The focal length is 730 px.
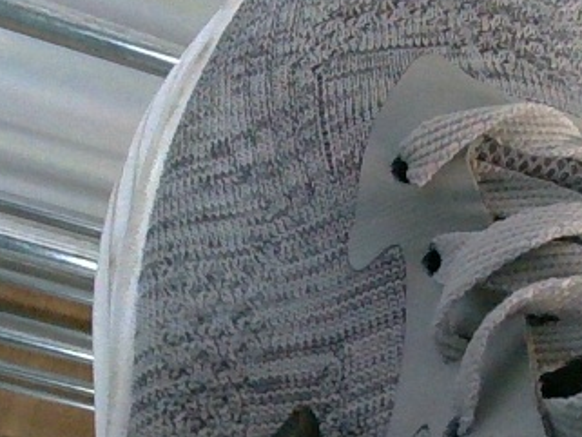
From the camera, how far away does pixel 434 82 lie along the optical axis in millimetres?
121

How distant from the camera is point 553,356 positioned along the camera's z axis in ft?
0.26

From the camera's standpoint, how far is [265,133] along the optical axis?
124 millimetres

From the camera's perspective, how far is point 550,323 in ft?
0.26

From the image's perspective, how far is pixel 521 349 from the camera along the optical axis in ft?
0.26

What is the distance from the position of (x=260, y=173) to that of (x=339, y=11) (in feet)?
0.11

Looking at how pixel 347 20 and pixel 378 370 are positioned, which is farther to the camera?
pixel 347 20

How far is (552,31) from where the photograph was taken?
140 mm

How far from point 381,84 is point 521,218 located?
0.143 feet

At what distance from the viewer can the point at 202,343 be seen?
10.9 cm

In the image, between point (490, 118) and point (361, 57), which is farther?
point (361, 57)

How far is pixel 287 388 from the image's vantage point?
4.03 inches

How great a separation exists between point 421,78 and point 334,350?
0.161ft

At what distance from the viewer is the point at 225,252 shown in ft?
0.38

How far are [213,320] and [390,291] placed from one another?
0.092 ft

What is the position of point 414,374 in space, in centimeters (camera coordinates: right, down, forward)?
(1.6, 2.0, 9.2)

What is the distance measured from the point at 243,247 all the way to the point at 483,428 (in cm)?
5.1

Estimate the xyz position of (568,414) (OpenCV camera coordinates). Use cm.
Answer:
(2.9, 2.1, 7.2)

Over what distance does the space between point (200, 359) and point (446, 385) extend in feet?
0.13

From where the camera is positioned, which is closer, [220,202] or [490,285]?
[490,285]

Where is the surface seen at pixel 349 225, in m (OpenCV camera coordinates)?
(0.009, 0.001, 0.110)
